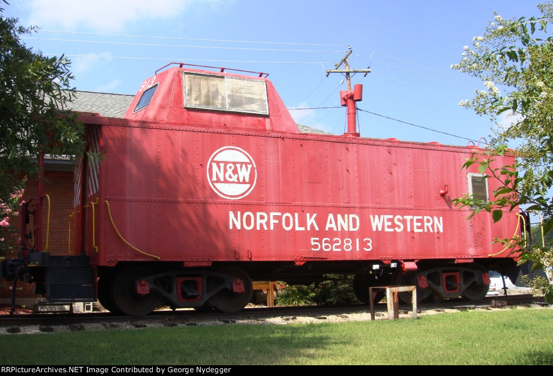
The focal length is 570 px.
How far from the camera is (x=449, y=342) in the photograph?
696 cm

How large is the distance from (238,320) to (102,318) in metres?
2.39

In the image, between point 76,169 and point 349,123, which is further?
point 349,123

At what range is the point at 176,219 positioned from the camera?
10367mm

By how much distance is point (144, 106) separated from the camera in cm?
1195

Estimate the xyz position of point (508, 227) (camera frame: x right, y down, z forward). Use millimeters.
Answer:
(5491, 946, 13531)

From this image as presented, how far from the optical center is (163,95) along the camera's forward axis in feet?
37.0

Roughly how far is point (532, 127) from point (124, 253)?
7.34 meters

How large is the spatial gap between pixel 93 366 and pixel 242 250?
533 cm

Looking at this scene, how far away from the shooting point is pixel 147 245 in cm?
1016

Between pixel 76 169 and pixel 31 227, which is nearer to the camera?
pixel 76 169

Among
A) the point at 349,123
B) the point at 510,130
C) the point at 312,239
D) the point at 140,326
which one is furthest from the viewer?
the point at 349,123

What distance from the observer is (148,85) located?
12.4 metres

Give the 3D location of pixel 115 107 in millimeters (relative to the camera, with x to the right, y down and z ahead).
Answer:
(-5292, -2642, 18766)

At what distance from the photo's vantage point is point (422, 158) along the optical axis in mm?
12641

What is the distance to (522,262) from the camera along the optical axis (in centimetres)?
467

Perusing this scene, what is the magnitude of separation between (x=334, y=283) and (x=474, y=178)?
5.07 metres

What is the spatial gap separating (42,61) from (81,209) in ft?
17.3

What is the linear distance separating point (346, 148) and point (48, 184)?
8499 mm

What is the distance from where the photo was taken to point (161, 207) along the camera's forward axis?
1030 cm

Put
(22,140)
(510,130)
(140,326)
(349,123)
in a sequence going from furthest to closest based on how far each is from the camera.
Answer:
1. (349,123)
2. (140,326)
3. (22,140)
4. (510,130)

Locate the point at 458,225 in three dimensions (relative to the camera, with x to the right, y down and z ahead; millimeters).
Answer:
(4063, 843, 12742)

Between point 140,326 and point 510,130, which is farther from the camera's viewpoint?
point 140,326
